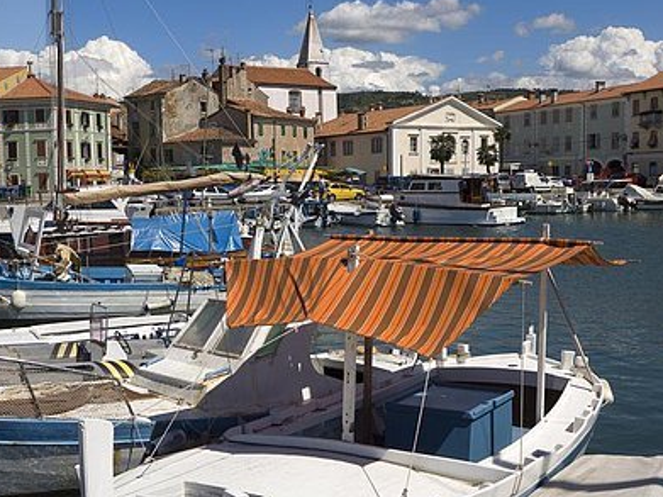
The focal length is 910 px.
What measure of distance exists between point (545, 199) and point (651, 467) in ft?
237

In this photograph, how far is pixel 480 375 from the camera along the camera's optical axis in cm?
1335

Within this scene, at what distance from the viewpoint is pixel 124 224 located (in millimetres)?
36869

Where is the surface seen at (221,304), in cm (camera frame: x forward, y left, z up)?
(1326, 161, -82)

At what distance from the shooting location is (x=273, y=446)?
9.87m

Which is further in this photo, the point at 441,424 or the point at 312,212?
the point at 312,212

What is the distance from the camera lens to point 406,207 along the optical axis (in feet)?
232

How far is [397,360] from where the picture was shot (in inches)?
539

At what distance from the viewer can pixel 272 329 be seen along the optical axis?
12.5 m

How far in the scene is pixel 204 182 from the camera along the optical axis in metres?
22.8

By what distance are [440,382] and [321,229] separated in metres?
52.6

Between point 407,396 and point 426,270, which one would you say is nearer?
point 426,270

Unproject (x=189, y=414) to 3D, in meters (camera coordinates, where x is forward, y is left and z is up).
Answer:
(11.78, 1.86, -2.17)

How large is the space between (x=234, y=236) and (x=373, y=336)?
21.8 m

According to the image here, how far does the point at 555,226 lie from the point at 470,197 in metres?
6.55

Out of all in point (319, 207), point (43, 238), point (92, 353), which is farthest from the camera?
point (319, 207)

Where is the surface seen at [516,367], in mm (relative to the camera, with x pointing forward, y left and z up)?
(13443, -2709, -1743)

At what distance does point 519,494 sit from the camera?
9.55 m

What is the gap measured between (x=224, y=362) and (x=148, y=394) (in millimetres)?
1209

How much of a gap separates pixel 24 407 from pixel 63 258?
1558 cm

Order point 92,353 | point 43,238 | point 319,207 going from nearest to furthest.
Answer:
point 92,353, point 43,238, point 319,207

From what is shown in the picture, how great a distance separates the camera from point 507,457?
1000cm

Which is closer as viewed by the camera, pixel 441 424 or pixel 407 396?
pixel 441 424
